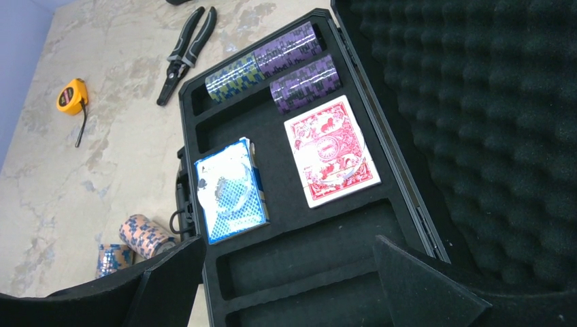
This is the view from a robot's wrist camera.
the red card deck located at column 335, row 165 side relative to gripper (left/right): Right
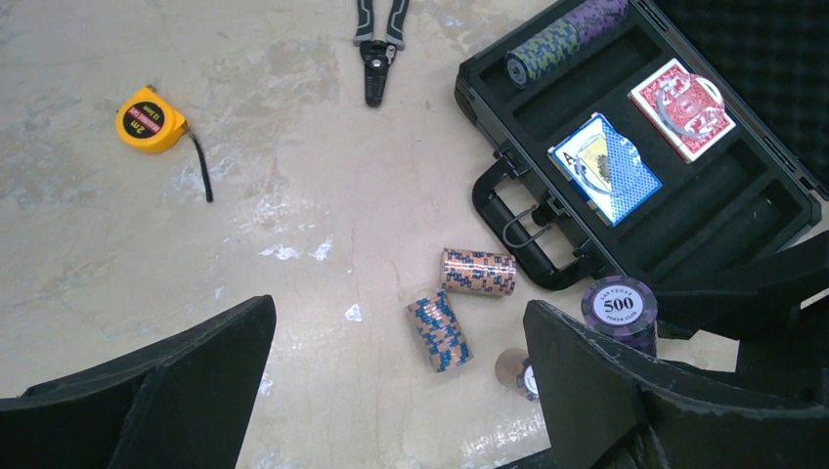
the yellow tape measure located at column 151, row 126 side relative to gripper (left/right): Left
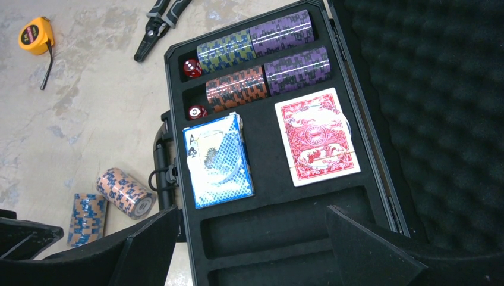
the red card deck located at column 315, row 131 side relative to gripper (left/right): Right
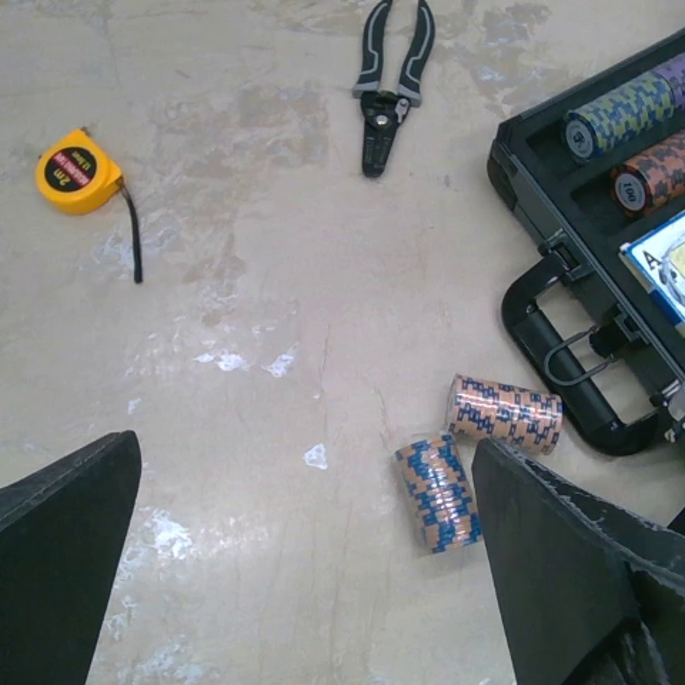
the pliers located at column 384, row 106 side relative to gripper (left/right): Right
